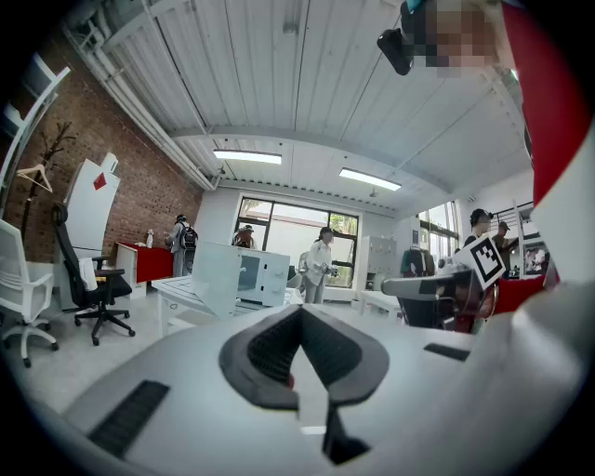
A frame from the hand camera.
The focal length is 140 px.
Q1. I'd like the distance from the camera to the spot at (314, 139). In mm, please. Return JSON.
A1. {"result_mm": 1821}

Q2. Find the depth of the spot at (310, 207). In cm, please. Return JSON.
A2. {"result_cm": 396.2}

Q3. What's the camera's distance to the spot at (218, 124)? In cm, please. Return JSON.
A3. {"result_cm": 169.8}

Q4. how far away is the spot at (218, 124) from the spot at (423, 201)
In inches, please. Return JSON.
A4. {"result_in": 183.1}

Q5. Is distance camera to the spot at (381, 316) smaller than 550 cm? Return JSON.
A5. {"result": true}

